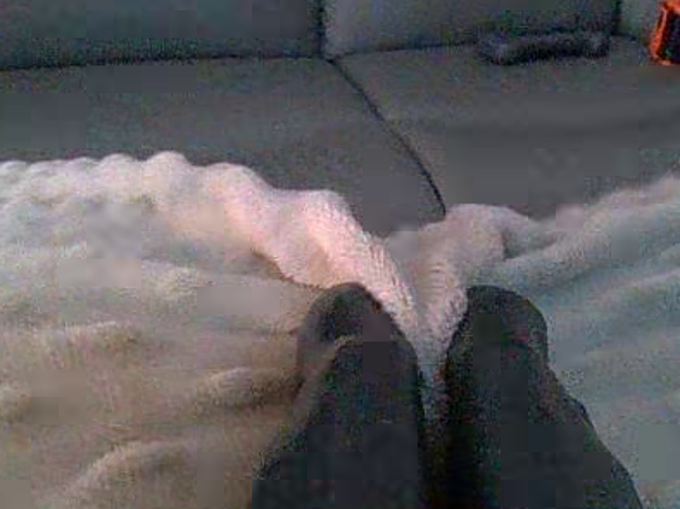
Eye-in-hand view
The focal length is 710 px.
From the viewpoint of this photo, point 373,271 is 0.100 m away.
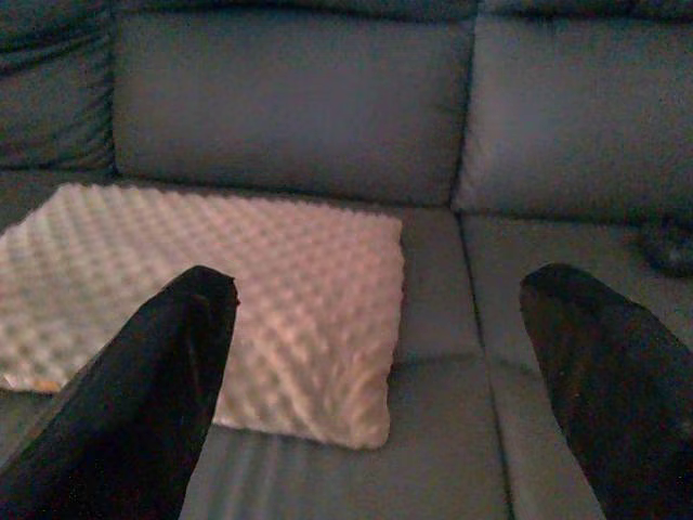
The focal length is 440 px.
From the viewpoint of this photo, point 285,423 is 0.334 m away.
